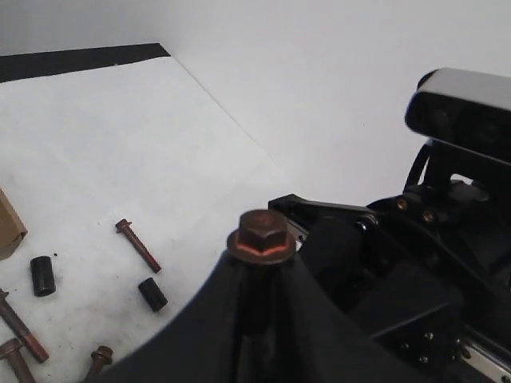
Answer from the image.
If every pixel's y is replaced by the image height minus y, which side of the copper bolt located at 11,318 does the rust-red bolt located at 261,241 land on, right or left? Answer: Right
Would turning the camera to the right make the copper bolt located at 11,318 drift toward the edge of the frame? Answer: Yes
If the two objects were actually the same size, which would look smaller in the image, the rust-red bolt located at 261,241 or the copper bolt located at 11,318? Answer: The copper bolt
